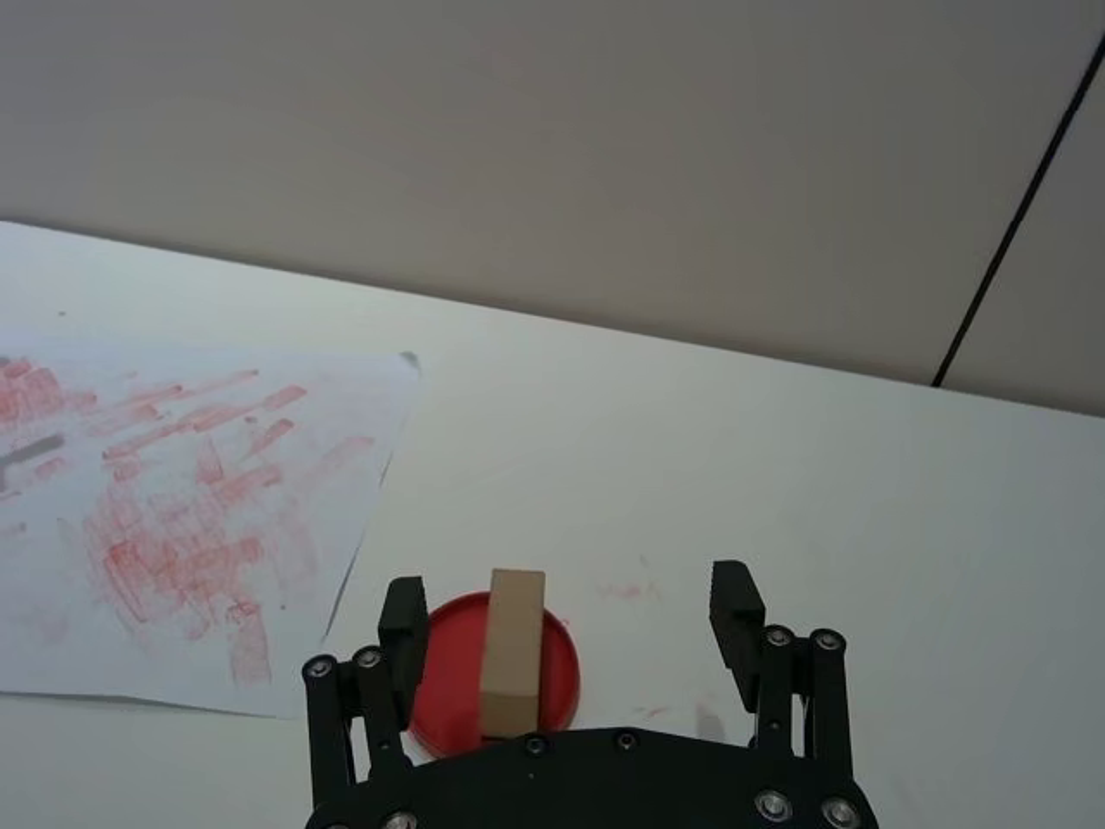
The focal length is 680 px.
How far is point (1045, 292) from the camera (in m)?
0.38
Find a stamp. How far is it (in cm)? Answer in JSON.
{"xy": [515, 653], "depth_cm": 22.2}
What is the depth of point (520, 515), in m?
0.31
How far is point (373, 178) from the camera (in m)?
0.40
